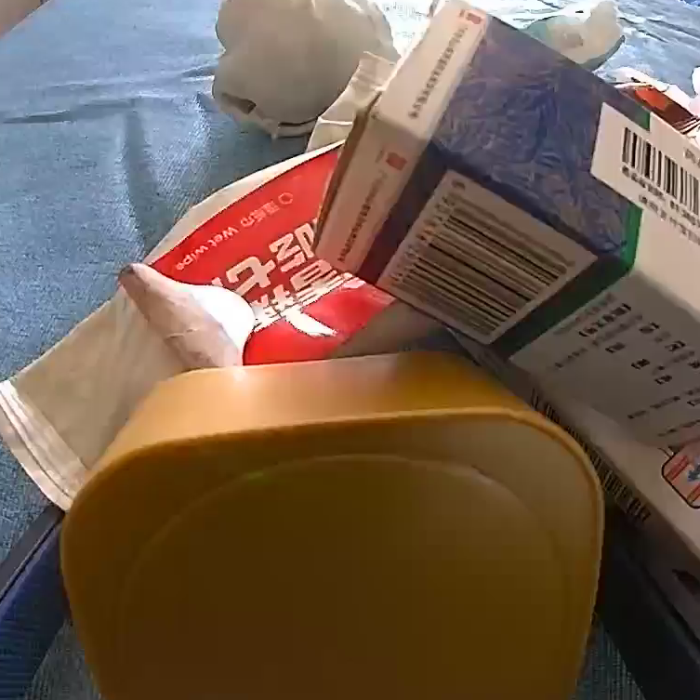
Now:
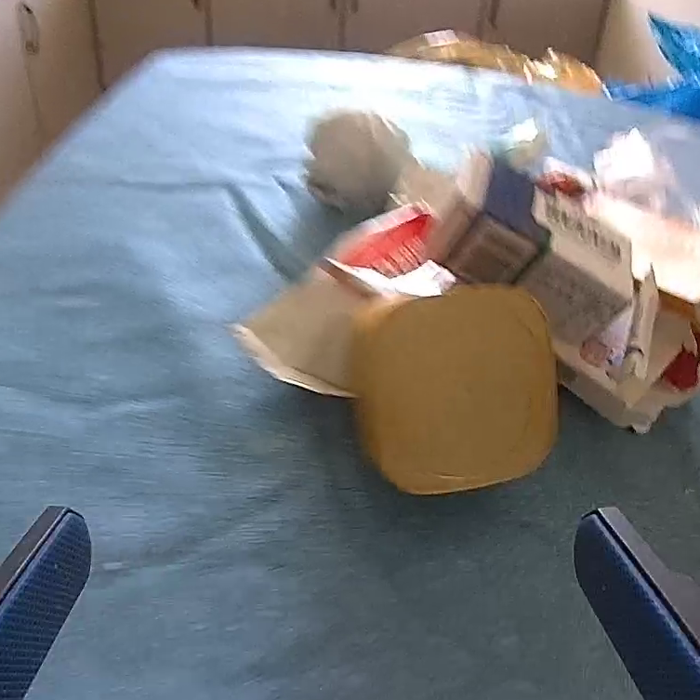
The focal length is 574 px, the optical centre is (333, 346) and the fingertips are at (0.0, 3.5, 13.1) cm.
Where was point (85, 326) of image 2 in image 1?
out of view
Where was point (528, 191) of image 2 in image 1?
[582, 103]
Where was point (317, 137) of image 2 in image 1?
[225, 25]
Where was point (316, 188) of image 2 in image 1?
[229, 102]
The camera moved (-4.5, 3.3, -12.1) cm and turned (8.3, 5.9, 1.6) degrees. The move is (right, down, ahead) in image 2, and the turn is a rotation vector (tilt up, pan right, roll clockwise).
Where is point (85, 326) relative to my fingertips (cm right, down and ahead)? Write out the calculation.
Match in image 1: out of view, so can't triangulate
Estimated depth ≈ 24.4 cm
Right of the camera ≈ -11.3 cm
Down from the camera ≈ -0.9 cm
Offset = (right, down, depth) - fingertips = (-11.3, -0.9, 24.4) - (0.0, 3.5, 13.1) = (-11.3, -4.4, 11.3) cm
Would the fingertips close on that exact spot? no
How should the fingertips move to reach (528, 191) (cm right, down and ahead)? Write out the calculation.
Match in image 1: (582, 103)
Lens distortion: large, but it has little effect on this depth
With the camera's turn undone = (582, 103) rotated by (-8.3, -5.9, -1.6) degrees = (499, 197)
Parallax in x = 499 - 528 = -29 px
Pixels from centre = 499 - 333 = 166 px
Depth = (focal length * move right - pixels from centre * move ahead) / parallax = (574 * (-4.5) - 166 * (-12.1)) / (-29) = (-2583 - (-2008.6)) / (-29) = -574.4 / (-29) = 19.8 cm
Right of the camera ≈ 7.1 cm
Down from the camera ≈ -5.7 cm
Offset = (right, down, depth) - fingertips = (7.1, -5.7, 19.8) - (0.0, 3.5, 13.1) = (7.1, -9.2, 6.7) cm
Would the fingertips close on that exact spot? no
